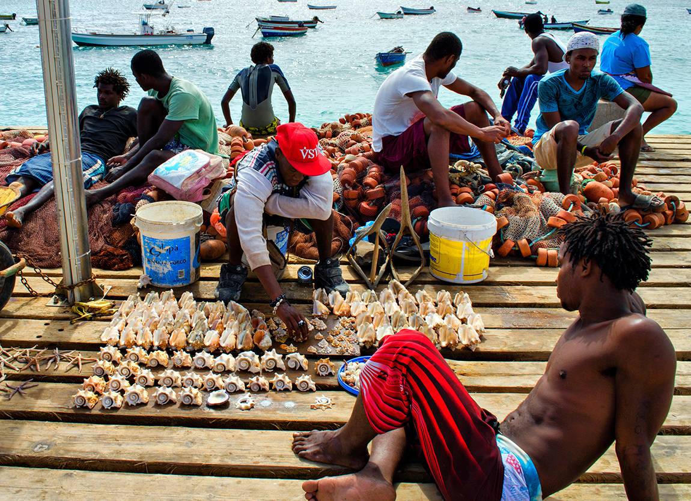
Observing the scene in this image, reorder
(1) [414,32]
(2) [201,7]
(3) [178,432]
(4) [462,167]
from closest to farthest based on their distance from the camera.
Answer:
(3) [178,432] → (4) [462,167] → (1) [414,32] → (2) [201,7]

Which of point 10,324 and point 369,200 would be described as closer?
point 10,324

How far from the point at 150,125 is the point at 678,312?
349 cm

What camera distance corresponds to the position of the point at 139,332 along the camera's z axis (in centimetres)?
281

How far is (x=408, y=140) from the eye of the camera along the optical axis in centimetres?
429

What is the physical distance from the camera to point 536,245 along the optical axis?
158 inches

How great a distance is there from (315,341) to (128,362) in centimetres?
82

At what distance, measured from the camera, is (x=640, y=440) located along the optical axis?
160 centimetres

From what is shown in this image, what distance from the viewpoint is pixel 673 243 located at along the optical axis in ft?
14.2

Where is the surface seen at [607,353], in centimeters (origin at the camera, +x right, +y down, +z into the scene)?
(68, 27, 164)

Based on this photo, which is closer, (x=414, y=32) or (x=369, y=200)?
(x=369, y=200)

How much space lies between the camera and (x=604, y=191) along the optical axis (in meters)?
4.63

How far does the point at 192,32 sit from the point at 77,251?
27.4 meters

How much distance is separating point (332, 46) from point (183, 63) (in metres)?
7.06

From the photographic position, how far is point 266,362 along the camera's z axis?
2.65m

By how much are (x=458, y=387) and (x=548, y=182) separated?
11.0 ft

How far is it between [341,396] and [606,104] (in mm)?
5118

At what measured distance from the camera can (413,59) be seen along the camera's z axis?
4277 mm

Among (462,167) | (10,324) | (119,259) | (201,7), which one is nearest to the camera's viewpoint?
(10,324)

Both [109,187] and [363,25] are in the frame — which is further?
[363,25]

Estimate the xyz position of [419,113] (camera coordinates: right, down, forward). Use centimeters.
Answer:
(51, -95, 438)

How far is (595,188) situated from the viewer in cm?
467

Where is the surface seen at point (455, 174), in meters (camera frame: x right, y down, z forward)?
(0.79, -0.55, 4.52)
